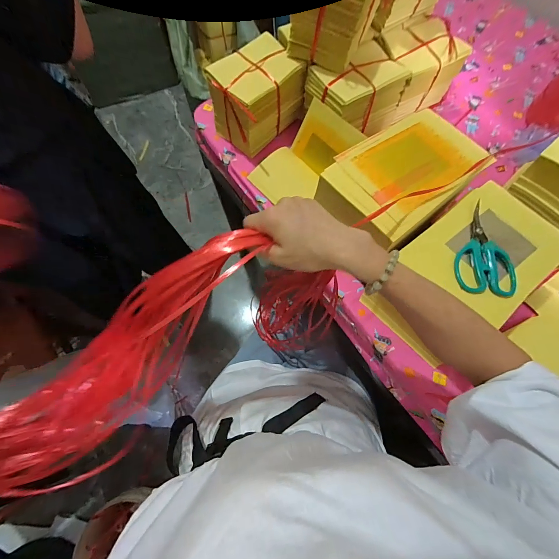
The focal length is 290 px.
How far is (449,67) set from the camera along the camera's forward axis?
0.587m

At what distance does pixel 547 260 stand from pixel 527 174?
141 mm

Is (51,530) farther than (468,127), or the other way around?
(51,530)

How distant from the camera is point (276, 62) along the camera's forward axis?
21.57 inches

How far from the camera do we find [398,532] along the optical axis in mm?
189

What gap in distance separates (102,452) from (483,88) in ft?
5.755

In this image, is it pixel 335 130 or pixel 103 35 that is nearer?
pixel 335 130

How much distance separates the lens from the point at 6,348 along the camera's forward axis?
0.789 metres

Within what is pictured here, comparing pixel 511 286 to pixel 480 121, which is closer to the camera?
pixel 511 286

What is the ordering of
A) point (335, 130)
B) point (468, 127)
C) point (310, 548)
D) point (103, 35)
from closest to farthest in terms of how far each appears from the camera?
point (310, 548) → point (335, 130) → point (468, 127) → point (103, 35)

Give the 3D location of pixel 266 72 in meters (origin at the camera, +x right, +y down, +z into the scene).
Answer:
(-0.025, -0.394, 0.543)

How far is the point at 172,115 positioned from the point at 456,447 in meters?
1.927

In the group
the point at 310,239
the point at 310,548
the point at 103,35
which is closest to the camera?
the point at 310,548

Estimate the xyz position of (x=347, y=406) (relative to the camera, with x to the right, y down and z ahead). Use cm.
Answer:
(13.3, 25.0, 56.1)

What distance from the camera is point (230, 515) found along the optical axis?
7.74 inches

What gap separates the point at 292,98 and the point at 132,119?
1.461 metres

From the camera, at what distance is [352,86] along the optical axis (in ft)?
1.733

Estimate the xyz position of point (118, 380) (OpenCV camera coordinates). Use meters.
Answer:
(-0.205, 0.129, 0.364)

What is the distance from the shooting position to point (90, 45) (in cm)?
43.1

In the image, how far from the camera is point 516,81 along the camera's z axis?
0.725m

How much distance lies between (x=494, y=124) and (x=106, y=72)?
72.60 inches

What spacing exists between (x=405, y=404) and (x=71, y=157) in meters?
0.725

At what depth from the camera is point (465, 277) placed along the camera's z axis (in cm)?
41.6
